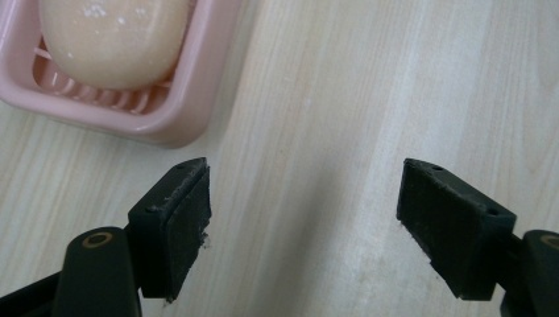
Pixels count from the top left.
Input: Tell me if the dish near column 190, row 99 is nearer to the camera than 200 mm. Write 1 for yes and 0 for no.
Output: 1
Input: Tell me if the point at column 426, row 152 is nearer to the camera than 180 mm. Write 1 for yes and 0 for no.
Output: 1
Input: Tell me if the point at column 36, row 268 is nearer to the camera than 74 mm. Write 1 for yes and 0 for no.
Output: 0
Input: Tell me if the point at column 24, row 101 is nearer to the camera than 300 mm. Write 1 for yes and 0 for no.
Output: 1
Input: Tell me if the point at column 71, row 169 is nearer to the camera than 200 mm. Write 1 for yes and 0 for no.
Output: 1
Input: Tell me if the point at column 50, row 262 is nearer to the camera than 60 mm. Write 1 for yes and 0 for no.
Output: 0
